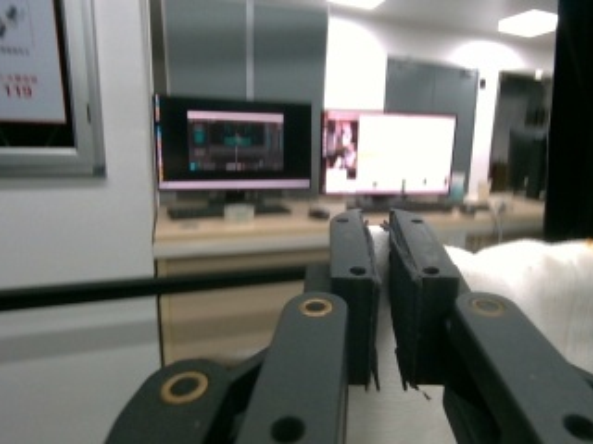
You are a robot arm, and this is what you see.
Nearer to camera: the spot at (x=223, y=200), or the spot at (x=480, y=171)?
The spot at (x=223, y=200)
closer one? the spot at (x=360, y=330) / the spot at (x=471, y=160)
The spot at (x=360, y=330)
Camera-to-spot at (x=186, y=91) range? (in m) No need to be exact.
1.7 metres
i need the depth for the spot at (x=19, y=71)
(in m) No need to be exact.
1.0 metres
